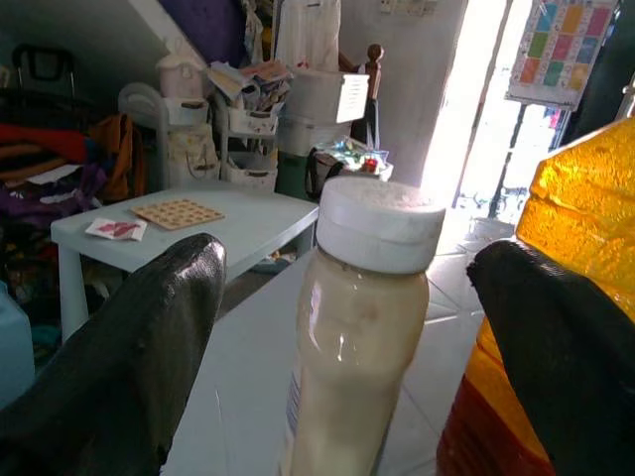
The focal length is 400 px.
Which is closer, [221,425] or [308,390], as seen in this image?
[308,390]

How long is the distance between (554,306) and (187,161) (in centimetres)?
150.9

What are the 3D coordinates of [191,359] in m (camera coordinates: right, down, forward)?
(-0.025, 0.025, 0.079)

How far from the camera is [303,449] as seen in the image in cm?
14.5

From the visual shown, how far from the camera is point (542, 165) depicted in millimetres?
163

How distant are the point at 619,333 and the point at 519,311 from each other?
2.0cm

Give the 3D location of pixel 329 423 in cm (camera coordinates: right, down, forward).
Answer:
(0.4, 6.1, 12.9)

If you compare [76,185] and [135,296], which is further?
[76,185]

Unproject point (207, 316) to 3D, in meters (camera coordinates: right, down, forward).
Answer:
(-0.024, 0.018, 0.087)

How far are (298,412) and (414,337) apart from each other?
59 millimetres

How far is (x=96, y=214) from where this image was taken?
108.6 cm

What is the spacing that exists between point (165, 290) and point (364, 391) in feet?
0.237

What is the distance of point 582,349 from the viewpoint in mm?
65

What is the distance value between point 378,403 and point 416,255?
0.168 feet

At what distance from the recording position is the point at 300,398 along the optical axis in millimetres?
140

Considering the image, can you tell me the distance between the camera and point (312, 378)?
124 millimetres

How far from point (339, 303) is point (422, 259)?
0.083 ft

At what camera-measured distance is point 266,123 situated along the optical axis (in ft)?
5.084

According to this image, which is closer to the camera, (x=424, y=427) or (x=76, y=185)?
(x=424, y=427)

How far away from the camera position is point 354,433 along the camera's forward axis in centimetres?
12.9

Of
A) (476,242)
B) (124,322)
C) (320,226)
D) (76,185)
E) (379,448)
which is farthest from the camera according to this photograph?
(76,185)

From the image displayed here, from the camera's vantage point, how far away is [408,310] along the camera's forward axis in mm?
109

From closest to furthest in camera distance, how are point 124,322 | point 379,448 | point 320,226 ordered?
point 124,322, point 320,226, point 379,448
